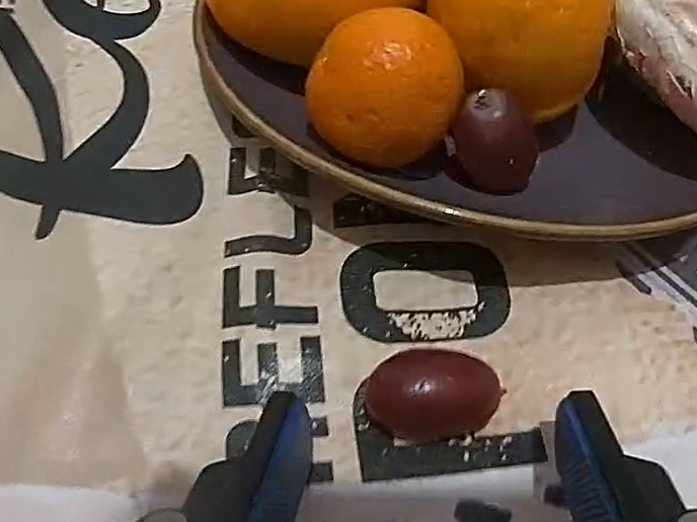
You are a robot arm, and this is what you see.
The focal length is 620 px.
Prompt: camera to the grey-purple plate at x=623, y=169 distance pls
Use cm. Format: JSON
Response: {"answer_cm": 16.9}

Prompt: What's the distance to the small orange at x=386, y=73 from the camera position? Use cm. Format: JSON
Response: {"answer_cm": 12.7}

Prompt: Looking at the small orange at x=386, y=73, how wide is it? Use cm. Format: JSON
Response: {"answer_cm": 3.2}

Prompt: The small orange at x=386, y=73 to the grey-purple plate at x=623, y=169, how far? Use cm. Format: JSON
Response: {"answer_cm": 7.7}

